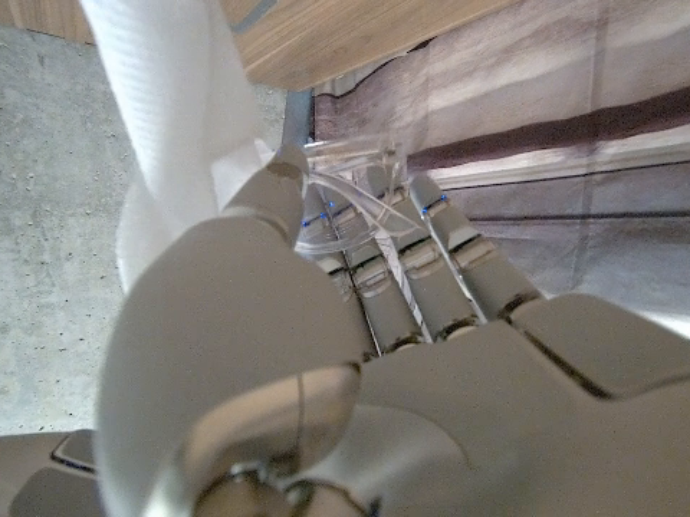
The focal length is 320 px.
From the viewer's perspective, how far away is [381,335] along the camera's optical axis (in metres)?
0.11

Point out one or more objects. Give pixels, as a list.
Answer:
- bandage [178,129]

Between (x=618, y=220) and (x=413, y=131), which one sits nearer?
(x=618, y=220)

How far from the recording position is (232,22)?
0.50 m

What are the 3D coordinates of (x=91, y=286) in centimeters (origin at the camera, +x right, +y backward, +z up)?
(-49.0, -62.7, -5.0)

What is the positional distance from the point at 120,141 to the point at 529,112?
2.333 ft

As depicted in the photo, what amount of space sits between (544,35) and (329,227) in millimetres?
462

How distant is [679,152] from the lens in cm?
32.0

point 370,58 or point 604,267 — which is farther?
point 370,58

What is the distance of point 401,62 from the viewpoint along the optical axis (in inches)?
23.80

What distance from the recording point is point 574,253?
0.39 metres

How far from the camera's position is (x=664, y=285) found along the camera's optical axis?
32.2cm

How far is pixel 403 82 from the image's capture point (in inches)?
23.82

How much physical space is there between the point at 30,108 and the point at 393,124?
622 millimetres

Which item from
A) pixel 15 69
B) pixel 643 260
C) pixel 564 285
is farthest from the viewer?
pixel 15 69

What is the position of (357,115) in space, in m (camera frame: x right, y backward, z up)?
(0.029, -0.741, 0.301)

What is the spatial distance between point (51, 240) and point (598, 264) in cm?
84.9

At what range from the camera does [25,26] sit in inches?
20.22
